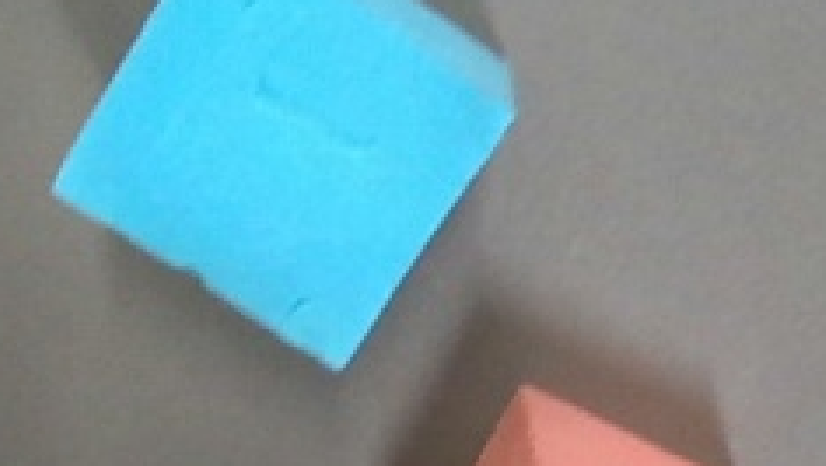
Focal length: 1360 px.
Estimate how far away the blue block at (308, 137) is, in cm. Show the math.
Actual size ≈ 5.9 cm
Endpoints: (143, 33), (439, 220)
Size in the image = √((439 - 143)² + (220 - 33)²) = 350 px
Depth = focal length × actual size / size in the image = 1360 × 5.9 / 350 = 22.9 cm
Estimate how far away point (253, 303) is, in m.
0.247
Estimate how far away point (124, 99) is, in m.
0.233
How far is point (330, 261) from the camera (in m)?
0.245
